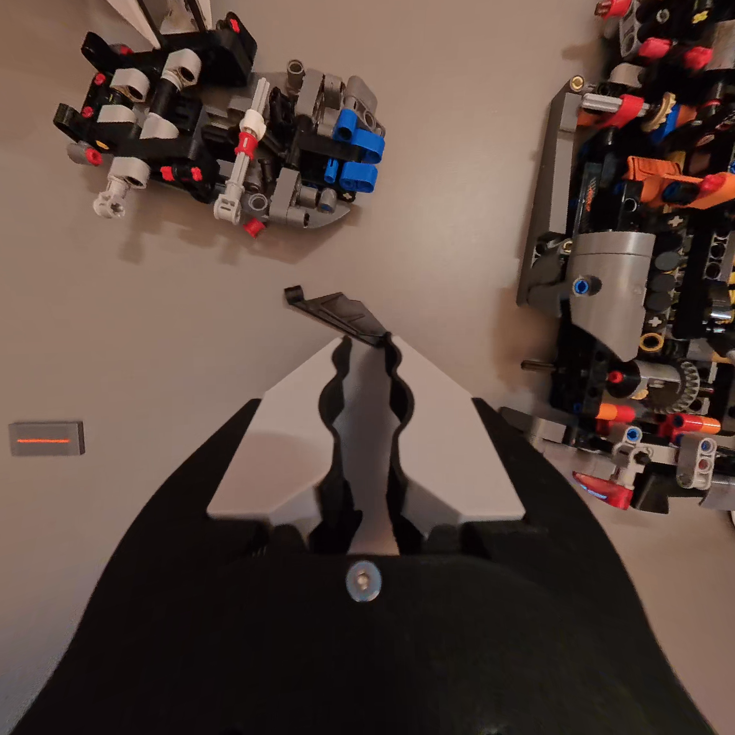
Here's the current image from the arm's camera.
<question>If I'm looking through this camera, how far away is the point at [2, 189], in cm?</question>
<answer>Close to 14.3 cm.</answer>
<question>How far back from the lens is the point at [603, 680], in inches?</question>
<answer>The point at [603, 680] sits about 1.6 in away.</answer>
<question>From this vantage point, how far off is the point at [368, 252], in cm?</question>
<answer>The camera is 15.3 cm from the point at [368, 252].</answer>
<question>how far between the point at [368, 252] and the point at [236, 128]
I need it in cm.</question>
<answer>It's about 7.5 cm.</answer>
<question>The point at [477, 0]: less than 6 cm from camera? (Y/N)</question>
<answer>N.</answer>
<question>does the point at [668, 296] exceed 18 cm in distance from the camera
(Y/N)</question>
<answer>N.</answer>
